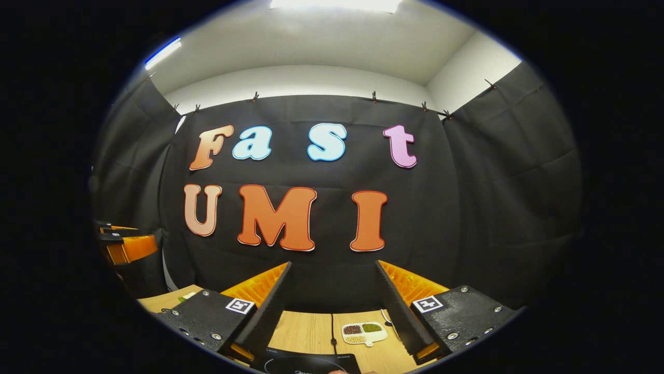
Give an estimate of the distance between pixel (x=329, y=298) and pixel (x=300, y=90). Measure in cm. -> ~181.7 centimetres.
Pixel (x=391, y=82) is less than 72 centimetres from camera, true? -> Nope.
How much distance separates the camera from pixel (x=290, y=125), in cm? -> ~74.4 centimetres.
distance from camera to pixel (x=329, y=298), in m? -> ~0.575 metres.
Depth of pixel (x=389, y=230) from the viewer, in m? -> ~0.640 metres.
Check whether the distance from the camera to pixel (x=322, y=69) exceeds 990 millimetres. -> Yep.
